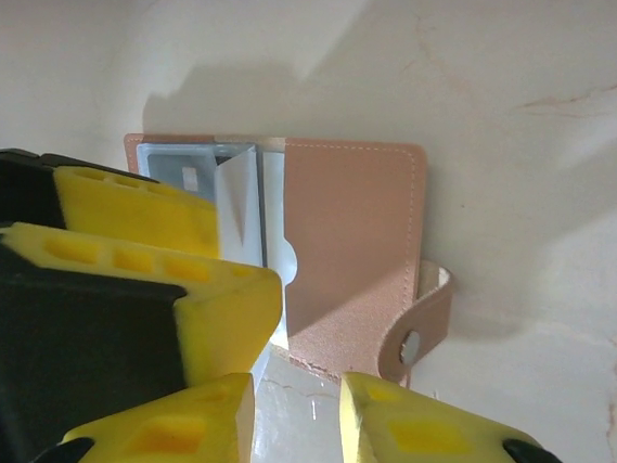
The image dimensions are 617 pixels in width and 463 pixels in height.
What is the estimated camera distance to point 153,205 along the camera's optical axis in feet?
0.46

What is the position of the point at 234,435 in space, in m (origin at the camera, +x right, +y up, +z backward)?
(-0.012, -0.033, -0.067)

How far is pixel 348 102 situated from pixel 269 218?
0.191ft

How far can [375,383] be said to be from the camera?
8.4 centimetres

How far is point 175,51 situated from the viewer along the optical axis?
196 millimetres

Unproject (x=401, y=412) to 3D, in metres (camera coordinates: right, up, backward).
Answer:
(0.016, -0.031, -0.072)

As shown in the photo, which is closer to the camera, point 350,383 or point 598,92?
point 350,383

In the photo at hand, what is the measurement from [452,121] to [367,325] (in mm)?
83

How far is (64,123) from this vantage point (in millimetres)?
251

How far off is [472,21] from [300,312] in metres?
0.12

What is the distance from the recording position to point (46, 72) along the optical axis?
247mm

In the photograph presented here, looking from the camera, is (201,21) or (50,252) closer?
(50,252)

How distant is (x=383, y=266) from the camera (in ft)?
0.52

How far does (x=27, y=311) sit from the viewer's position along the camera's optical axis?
0.07 m

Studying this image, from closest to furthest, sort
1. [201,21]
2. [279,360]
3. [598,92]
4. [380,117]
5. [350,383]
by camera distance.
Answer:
[350,383], [598,92], [380,117], [201,21], [279,360]

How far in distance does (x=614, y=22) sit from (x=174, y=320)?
137 mm

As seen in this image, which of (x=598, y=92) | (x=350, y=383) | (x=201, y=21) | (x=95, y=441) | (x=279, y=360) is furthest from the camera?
(x=279, y=360)

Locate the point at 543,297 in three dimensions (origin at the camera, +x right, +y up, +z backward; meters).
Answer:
(0.080, -0.022, -0.146)

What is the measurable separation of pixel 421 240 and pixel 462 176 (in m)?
0.03

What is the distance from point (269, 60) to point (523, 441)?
0.16 m

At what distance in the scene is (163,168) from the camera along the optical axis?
0.20 meters

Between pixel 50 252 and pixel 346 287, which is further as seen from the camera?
pixel 346 287

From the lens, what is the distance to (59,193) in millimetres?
130
